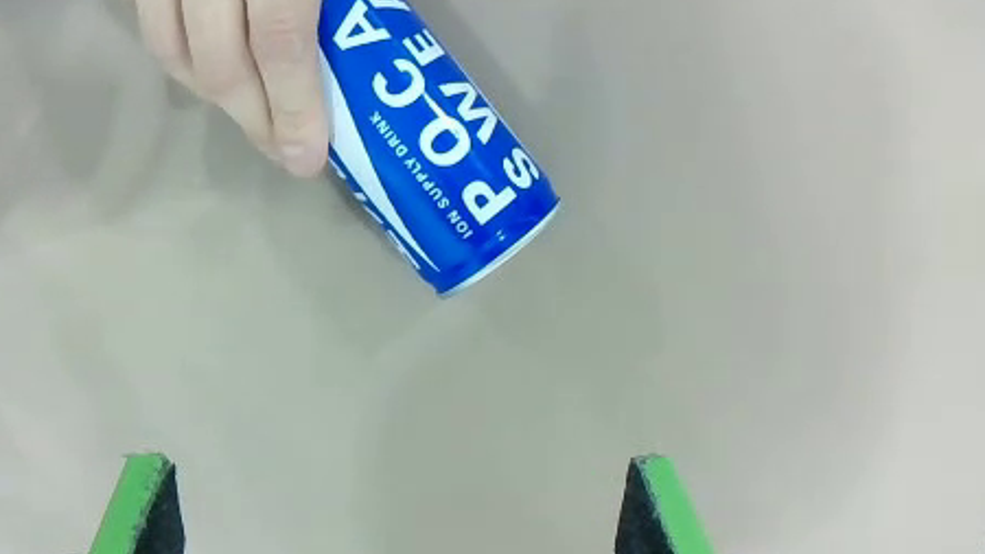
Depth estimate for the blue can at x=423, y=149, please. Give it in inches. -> The distance from the camera to the blue can at x=423, y=149 is 9.0in.
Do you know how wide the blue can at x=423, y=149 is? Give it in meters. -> The estimated width of the blue can at x=423, y=149 is 0.048m.
